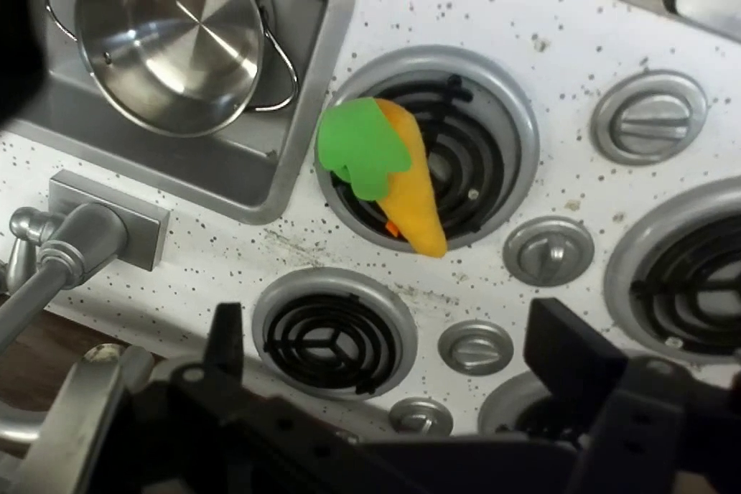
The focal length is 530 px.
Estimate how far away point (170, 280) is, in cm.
44.4
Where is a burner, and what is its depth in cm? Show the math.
Position in the image: (329, 339)
Edges: (267, 330), (395, 351)
Span in the image = sqrt((395 - 267)^2 + (351 - 330)^2) = 130 px
True span: about 10.2 cm
Distance from the camera = focal length * true span / span in the image = 530 * 10.2 / 130 = 41.6 cm
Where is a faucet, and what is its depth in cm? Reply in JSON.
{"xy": [70, 245], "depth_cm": 36.1}
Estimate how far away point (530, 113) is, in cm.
29.4
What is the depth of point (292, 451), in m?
0.084
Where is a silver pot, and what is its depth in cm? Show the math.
Position in the image: (172, 51)
Edges: (87, 68), (294, 68)
Span in the image = 294 - 87 = 207 px
True span: about 14.2 cm
Distance from the camera = focal length * true span / span in the image = 530 * 14.2 / 207 = 36.4 cm
